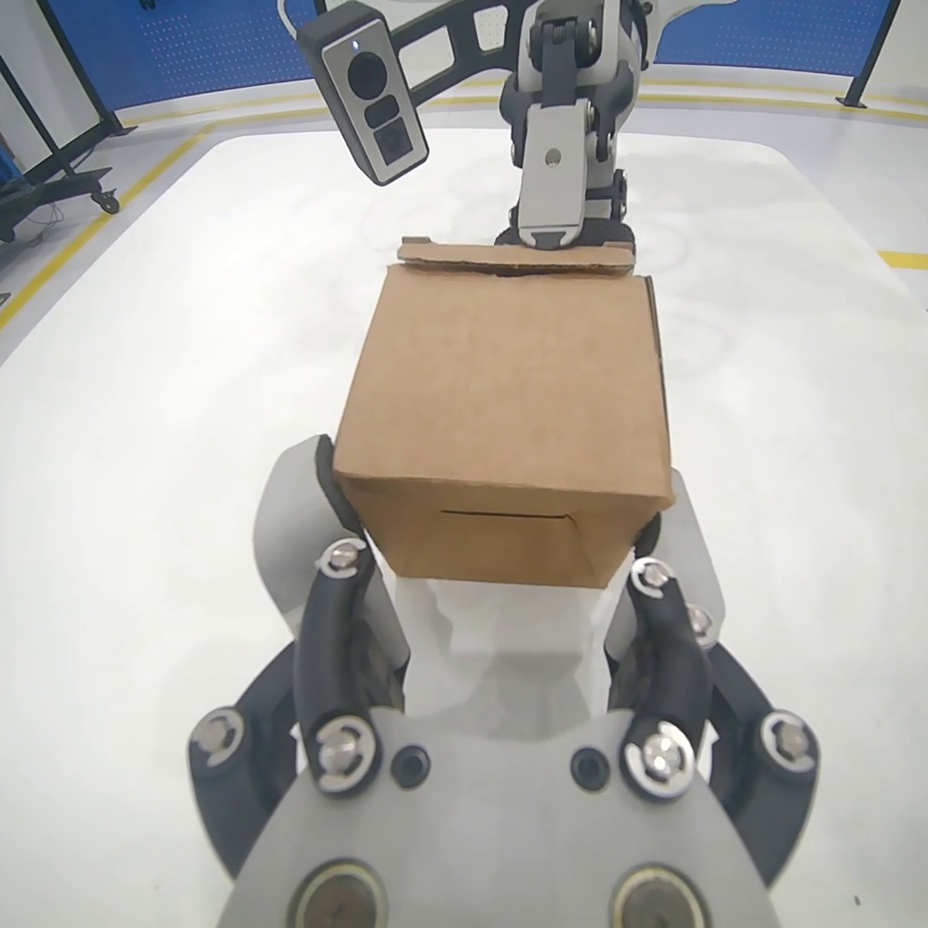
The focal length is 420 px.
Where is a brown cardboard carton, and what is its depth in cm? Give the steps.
Location: (503, 387)
Opposite edges: (341, 419), (667, 434)
Size in the image = √((667 - 341)² + (434 - 419)²) = 326 px
Physical size ≈ 7.9 cm
Depth = focal length · physical size / size in the image = 420 · 7.9 / 326 = 10.2 cm
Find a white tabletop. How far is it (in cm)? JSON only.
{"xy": [141, 438], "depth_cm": 20.2}
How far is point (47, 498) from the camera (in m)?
0.182
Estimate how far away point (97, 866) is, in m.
0.109
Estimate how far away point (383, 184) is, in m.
0.212
